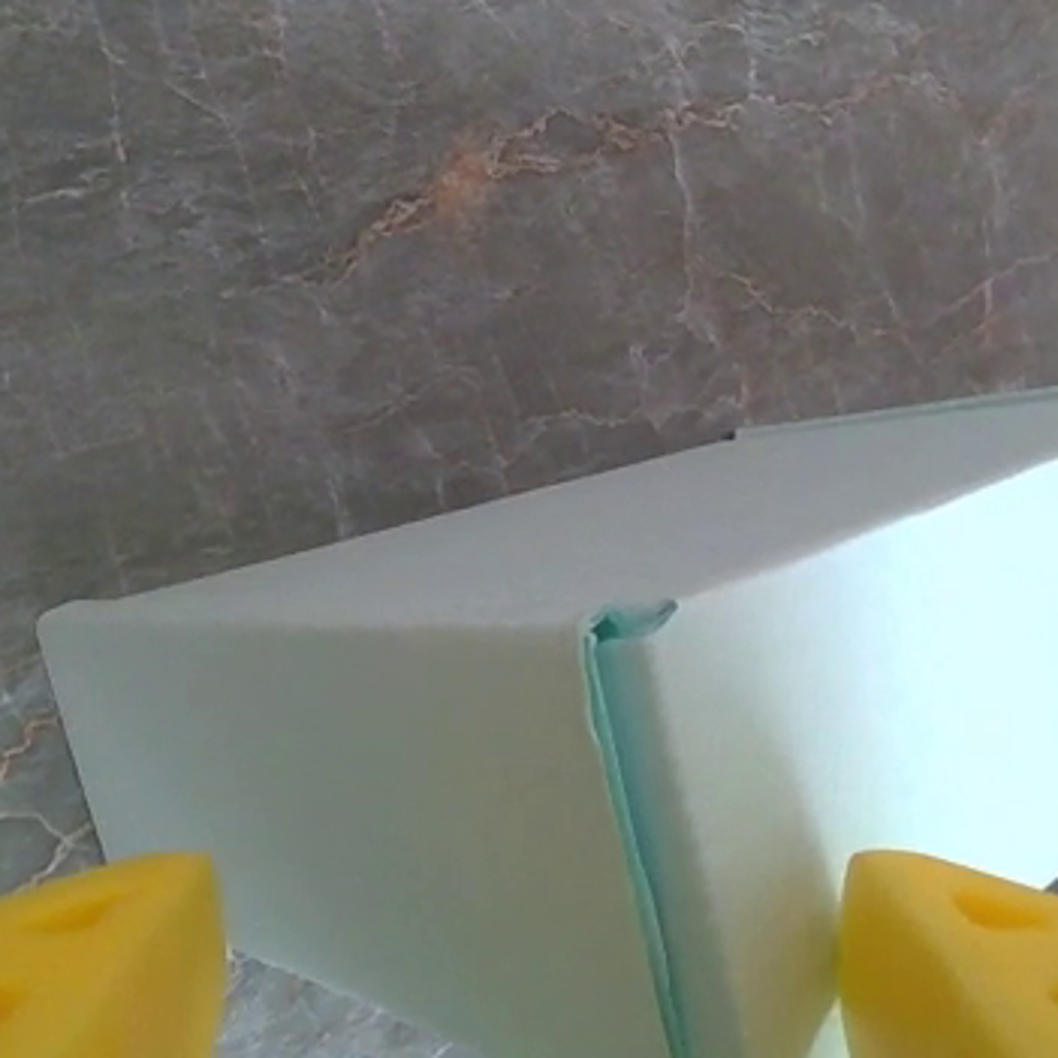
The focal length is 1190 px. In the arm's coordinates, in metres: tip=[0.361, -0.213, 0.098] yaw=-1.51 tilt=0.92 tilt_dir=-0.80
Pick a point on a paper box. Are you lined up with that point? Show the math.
Paper box: pixel (535, 767)
Where the gripper would land, going straight down: (524, 908)
Offset right in the picture ≈ -0.003 m
Offset up in the picture ≈ 0.012 m
Picture right, in the arm's axes = (cos(yaw), sin(yaw)) = (cos(-1.51), sin(-1.51)) = (0.061, -0.998)
Picture up, in the arm's axes = (-sin(yaw), cos(yaw)) = (0.998, 0.061)
Move = offset right × picture right + offset up × picture up = -0.003 × (0.061, -0.998) + 0.012 × (0.998, 0.061) = (0.012, 0.004) m
Target = tip + move = (0.361, -0.213) + (0.012, 0.004) = (0.373, -0.209) m
Length of the move = √(0.012² + 0.004²) = 0.013 m
Lined up (within 0.02 m)? 0.013 < 0.02, so yes
